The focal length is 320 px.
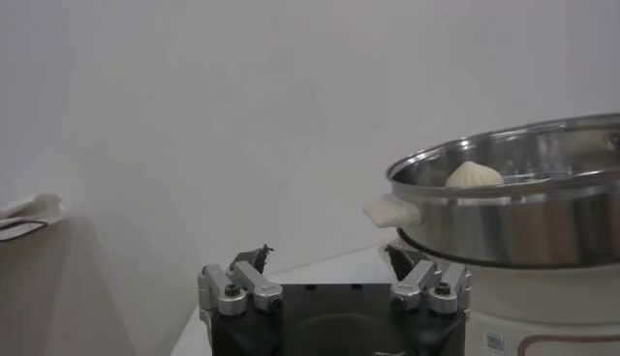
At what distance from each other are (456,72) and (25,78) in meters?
0.85

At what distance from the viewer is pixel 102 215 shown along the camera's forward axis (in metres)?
0.65

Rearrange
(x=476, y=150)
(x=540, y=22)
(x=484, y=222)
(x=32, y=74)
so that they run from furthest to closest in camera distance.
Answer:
(x=540, y=22) > (x=32, y=74) > (x=476, y=150) > (x=484, y=222)

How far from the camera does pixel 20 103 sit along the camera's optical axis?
589 millimetres

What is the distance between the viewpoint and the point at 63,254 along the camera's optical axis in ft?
2.14

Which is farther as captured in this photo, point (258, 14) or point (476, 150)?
point (258, 14)

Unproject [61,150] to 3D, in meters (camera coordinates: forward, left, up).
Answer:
(0.612, 0.486, 0.056)

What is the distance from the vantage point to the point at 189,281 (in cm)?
69.7

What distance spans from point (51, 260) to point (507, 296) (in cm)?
80.6

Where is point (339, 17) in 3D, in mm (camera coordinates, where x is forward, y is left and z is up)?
(632, -56, 322)

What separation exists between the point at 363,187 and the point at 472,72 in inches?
13.54

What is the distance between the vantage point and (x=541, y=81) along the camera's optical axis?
713 millimetres

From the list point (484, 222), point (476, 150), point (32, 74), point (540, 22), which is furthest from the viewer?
point (540, 22)

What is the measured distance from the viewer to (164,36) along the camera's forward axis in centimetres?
59.8

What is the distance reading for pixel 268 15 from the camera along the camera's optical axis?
2.016 feet

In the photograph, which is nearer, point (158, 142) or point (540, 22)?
point (158, 142)

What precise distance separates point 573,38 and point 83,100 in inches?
40.95

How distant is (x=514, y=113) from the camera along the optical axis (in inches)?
28.26

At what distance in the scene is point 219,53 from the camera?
0.62 m

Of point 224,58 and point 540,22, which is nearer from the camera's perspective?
point 224,58

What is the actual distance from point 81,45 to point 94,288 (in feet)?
1.61

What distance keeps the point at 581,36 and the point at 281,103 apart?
27.18 inches

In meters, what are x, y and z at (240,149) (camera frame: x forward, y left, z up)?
(0.655, 0.146, 0.061)
